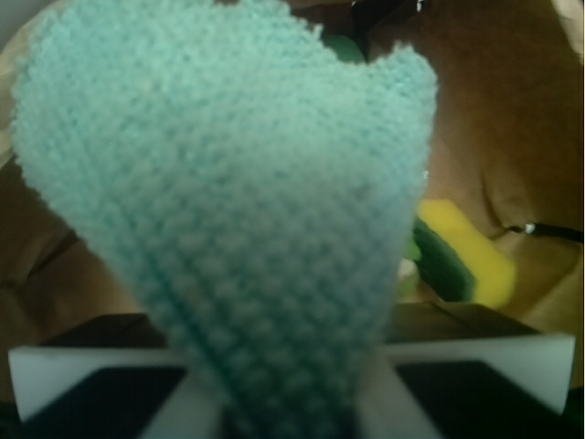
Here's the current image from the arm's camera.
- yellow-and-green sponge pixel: column 462, row 257
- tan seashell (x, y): no tan seashell in this image
